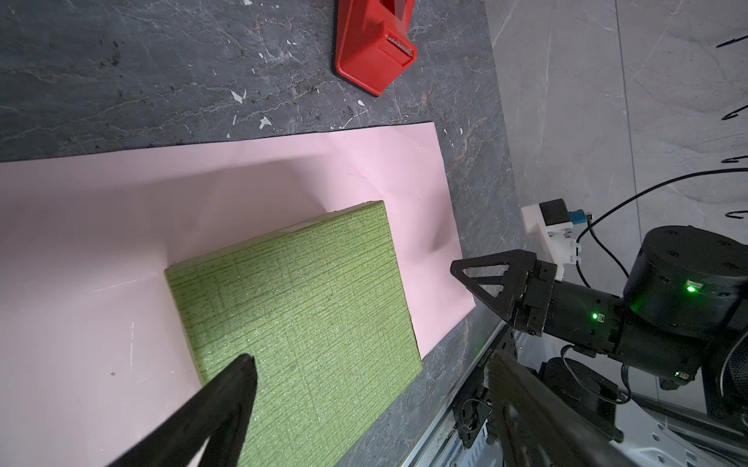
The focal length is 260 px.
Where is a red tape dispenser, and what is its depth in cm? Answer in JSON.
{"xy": [375, 51], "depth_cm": 23.2}
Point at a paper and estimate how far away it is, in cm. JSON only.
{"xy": [105, 218], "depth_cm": 15.0}
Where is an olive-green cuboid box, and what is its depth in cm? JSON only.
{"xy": [294, 297], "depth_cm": 14.2}
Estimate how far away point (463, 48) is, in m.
0.44
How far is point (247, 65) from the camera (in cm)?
20.7
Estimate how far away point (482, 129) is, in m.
0.47
